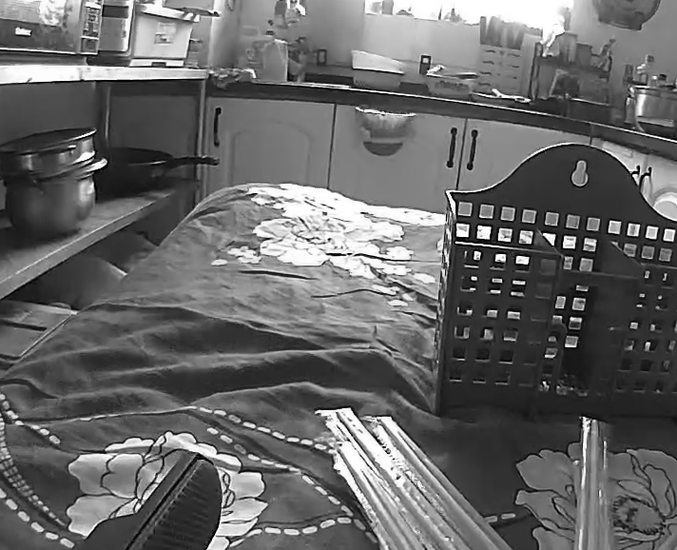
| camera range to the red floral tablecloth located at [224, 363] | 372 mm |
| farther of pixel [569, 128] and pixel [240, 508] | pixel [569, 128] |
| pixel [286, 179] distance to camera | 1872 mm |
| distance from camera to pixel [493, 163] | 1777 mm |
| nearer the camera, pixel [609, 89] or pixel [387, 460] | pixel [387, 460] |
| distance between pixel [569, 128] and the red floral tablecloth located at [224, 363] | 1654 mm |
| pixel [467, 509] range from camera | 251 mm |
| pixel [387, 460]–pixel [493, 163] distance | 1624 mm |
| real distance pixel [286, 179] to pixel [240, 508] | 1673 mm |
